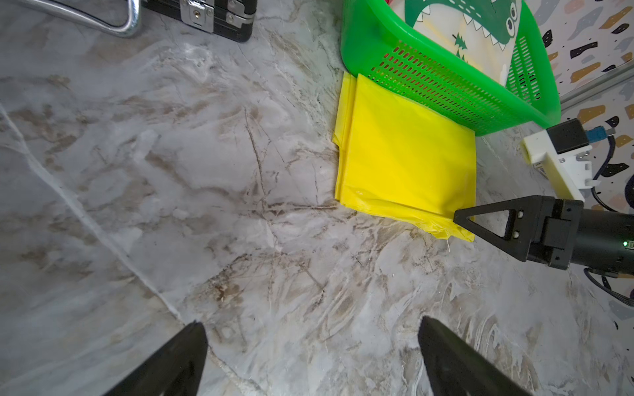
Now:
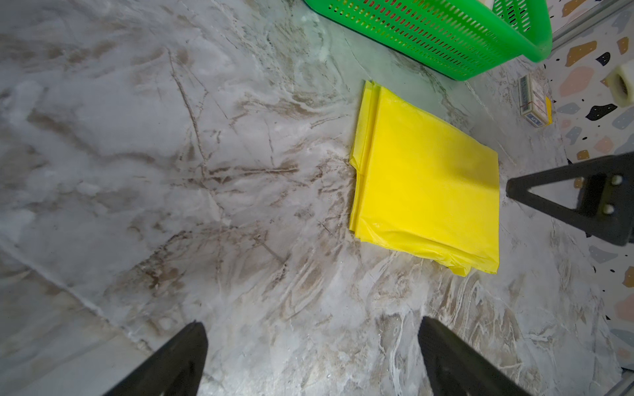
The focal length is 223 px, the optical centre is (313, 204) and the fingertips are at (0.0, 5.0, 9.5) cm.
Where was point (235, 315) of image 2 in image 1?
[281, 331]
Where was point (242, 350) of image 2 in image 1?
[284, 365]
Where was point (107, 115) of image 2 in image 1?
[198, 157]
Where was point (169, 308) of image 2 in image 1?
[230, 319]
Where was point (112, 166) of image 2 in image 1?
[198, 197]
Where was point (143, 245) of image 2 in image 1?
[215, 263]
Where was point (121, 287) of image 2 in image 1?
[196, 297]
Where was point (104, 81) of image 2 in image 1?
[199, 131]
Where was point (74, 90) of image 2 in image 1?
[178, 137]
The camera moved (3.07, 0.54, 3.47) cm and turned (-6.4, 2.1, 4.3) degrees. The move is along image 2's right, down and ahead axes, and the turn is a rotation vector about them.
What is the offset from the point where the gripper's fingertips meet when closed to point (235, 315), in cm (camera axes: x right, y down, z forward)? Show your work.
In image 1: (281, 331)
Lens distortion: small
Corrected for the turn = (281, 331) rotated by (6.4, -2.1, -4.3) degrees = (283, 303)
Shift in x = 283 - 235 = 48 px
Pixels from centre = 283 - 313 = -30 px
Depth = (focal length * move right - pixels from centre * move ahead) / shift = (223 * 3.07 - (-30) * 3.47) / 48 = (684.61 - (-104.1)) / 48 = 788.71 / 48 = 16.4 cm
Right of the camera: about -5.7 cm
Down from the camera: about 7.7 cm
From the fingertips = (right, down, depth) - fingertips = (-5.7, 7.7, 16.4) - (0.0, 5.0, 9.5) = (-5.7, 2.7, 6.9) cm
Between the fingers? no
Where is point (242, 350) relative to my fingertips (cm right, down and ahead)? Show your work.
In image 1: (284, 365)
Lens distortion: small
Corrected for the turn = (284, 365) rotated by (6.4, -2.1, -4.3) degrees = (288, 332)
Shift in x = 288 - 242 = 46 px
Pixels from centre = 288 - 313 = -25 px
Depth = (focal length * move right - pixels from centre * move ahead) / shift = (223 * 3.07 - (-25) * 3.47) / 46 = (684.61 - (-86.75)) / 46 = 771.36 / 46 = 16.8 cm
Right of the camera: about -5.4 cm
Down from the camera: about 10.4 cm
From the fingertips = (right, down, depth) - fingertips = (-5.4, 10.4, 16.8) - (0.0, 5.0, 9.5) = (-5.4, 5.4, 7.3) cm
Between the fingers? no
